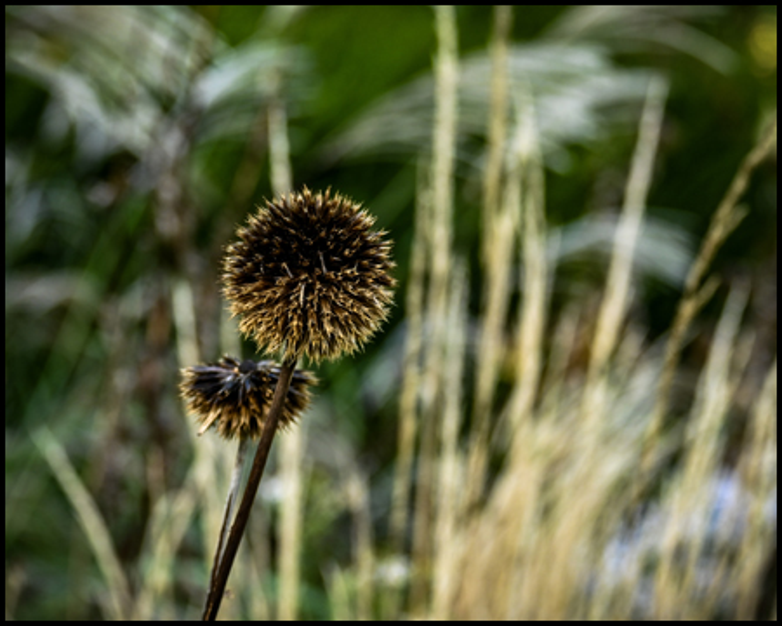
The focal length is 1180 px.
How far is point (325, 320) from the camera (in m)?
0.27
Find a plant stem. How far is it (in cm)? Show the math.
Location: (251, 492)
Edge pixels: (209, 618), (292, 360)
Apparent size = sqrt((292 - 209)^2 + (618 - 360)^2) = 271 px
Actual size: about 5.7 cm
Depth = focal length * actual size / apparent size = 1180 * 5.7 / 271 = 24.8 cm
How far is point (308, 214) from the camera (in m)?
0.28
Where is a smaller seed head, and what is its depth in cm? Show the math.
Location: (240, 395)
Edge pixels: (179, 393), (308, 395)
Apparent size = sqrt((308 - 179)^2 + (395 - 393)^2) = 129 px
Actual size: about 3.1 cm
Depth = focal length * actual size / apparent size = 1180 * 3.1 / 129 = 28.4 cm
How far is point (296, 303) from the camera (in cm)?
27.2
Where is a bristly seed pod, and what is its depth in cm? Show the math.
Location: (310, 277)
Edge pixels: (228, 299), (390, 251)
Apparent size = sqrt((390 - 228)^2 + (299 - 251)^2) = 169 px
Actual size: about 4.0 cm
Depth = focal length * actual size / apparent size = 1180 * 4.0 / 169 = 27.9 cm
